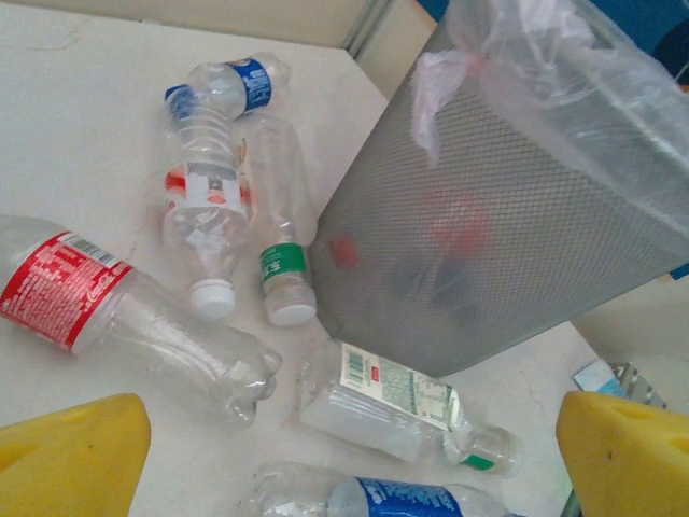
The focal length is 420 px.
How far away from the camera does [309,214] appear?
0.383 metres

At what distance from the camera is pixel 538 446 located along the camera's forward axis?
441 millimetres

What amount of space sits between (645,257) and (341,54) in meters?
0.658

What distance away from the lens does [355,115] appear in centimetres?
64.8

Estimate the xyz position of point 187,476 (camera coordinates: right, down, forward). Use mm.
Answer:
(-99, 138, 264)

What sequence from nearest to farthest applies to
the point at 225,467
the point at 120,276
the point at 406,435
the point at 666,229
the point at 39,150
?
the point at 666,229 < the point at 120,276 < the point at 225,467 < the point at 406,435 < the point at 39,150

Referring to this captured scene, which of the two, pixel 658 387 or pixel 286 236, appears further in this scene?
pixel 658 387

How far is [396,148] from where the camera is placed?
28.2cm

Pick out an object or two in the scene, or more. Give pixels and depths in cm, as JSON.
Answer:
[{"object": "white-capped bottle", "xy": [205, 215], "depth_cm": 31.6}, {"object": "green-and-white-labelled bottle", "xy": [393, 399], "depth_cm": 30.6}, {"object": "red-labelled bottle", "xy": [97, 302], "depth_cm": 24.2}, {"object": "blue-labelled bottle", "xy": [377, 498], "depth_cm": 25.9}, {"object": "green-banded bottle", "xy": [280, 226], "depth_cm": 36.3}]

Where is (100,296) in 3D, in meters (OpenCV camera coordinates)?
(-0.141, 0.022, 0.243)

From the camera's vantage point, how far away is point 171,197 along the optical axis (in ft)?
1.062

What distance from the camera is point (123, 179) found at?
0.368 metres

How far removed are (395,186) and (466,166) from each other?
0.196 feet

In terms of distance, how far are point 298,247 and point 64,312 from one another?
0.176 m

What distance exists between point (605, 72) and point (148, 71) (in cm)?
45.7

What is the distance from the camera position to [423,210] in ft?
0.904

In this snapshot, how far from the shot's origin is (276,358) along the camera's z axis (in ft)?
0.957

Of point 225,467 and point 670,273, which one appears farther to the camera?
point 670,273
